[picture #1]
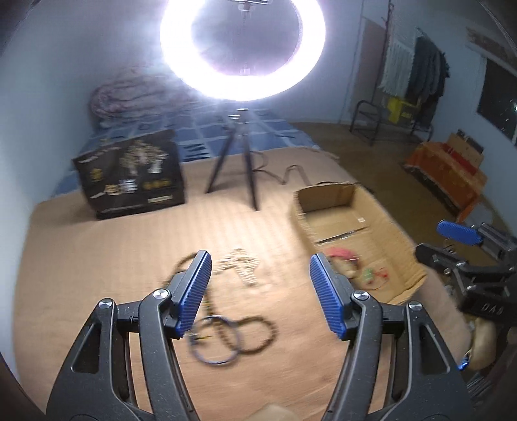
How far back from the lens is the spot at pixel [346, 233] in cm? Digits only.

36.6

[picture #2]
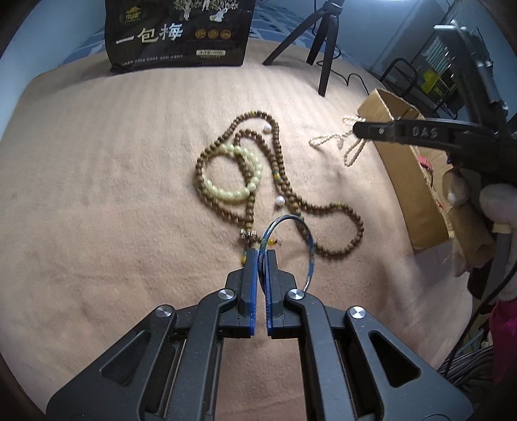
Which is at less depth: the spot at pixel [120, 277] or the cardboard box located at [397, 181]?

spot at pixel [120, 277]

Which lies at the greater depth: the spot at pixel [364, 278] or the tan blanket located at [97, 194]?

spot at pixel [364, 278]

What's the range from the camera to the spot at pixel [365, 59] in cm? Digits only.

139.2

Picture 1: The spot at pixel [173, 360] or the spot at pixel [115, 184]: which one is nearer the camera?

spot at pixel [173, 360]

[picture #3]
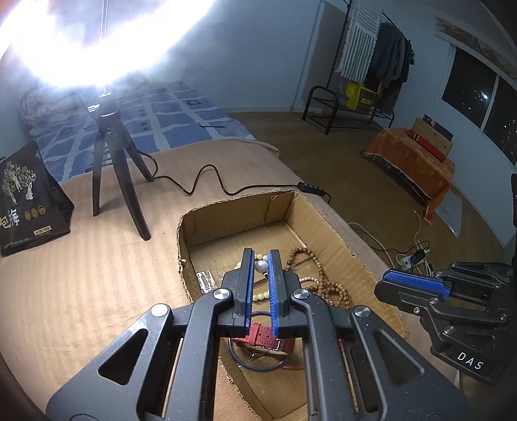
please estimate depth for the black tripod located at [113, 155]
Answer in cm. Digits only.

19.6

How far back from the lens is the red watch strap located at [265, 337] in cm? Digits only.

13.5

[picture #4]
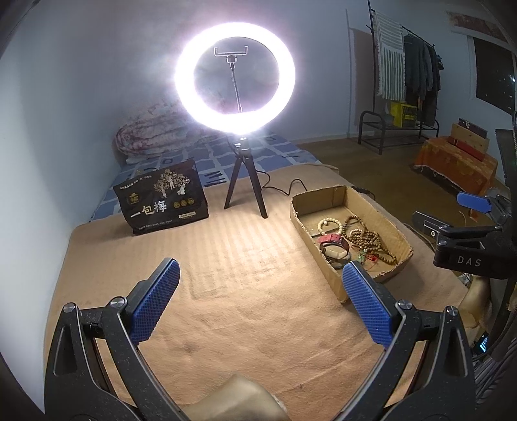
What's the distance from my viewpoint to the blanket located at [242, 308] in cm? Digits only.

30.5

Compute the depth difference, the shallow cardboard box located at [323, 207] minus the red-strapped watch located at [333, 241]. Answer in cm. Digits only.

15.6

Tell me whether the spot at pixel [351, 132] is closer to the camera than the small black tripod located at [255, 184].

Nope.

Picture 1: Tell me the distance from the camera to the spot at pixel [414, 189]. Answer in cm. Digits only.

114.8

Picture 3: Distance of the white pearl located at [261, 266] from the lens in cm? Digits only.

11.5

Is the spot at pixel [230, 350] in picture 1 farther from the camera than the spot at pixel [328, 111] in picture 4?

Nope.

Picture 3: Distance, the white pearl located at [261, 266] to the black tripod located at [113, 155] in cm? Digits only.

22.3

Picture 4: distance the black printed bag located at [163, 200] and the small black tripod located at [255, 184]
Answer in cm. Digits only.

24.6

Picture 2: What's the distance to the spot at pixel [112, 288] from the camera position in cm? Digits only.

11.6

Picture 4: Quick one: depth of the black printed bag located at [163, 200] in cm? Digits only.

47.9

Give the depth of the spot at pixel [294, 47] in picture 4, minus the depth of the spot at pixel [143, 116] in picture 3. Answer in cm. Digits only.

81.0

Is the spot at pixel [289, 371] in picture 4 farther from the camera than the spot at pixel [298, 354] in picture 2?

Yep.

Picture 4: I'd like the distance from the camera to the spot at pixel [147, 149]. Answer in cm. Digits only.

101.3

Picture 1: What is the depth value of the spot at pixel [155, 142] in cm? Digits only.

32.5

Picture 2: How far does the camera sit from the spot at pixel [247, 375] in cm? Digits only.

11.4

